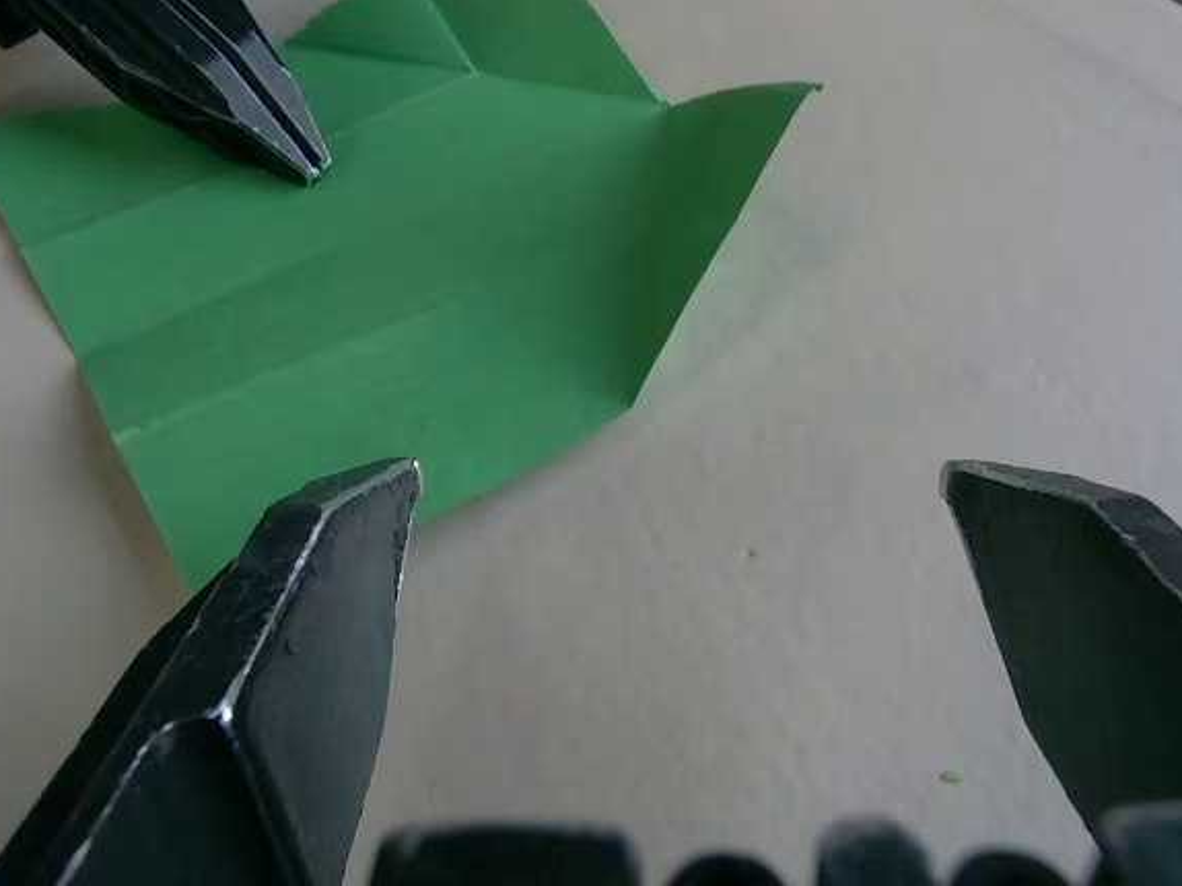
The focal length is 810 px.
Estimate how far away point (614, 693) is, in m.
0.120
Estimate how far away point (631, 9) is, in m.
0.205
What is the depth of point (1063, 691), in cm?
7.9
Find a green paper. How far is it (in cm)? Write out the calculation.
Pixel: (462, 303)
Opposite edges: (87, 376), (711, 95)
Span in the image = √((711 − 87)² + (376 − 95)²) = 684 px
True span ≈ 14.3 cm
Distance = focal length × true span ÷ span in the image = 810 × 14.3 ÷ 684 = 16.9 cm
